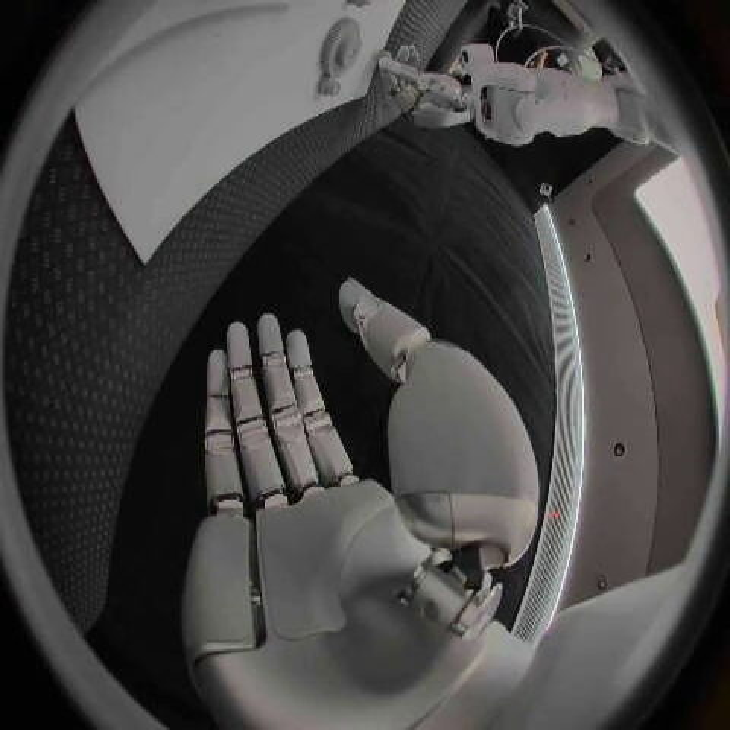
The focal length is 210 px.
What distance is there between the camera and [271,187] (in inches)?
8.31

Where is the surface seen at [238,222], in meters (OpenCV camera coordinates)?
(-0.139, -0.132, 0.191)

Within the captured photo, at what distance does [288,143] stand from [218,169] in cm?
10.6

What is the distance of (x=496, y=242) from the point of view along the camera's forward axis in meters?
1.075

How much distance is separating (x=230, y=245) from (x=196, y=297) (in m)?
0.063

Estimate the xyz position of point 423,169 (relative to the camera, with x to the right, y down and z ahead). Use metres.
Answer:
(0.371, -0.907, 0.949)

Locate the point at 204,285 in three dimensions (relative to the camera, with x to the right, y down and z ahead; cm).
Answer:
(-17.9, -7.5, 19.2)

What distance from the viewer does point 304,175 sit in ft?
0.894

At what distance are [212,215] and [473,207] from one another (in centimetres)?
144.9

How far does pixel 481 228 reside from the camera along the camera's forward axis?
1.037m

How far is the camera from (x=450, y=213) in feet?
3.115

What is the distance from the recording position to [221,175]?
125 millimetres

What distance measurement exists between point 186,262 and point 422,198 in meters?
1.068

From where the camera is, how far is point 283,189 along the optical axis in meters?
0.242

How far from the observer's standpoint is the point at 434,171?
3.231 feet

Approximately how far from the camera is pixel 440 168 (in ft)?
3.346
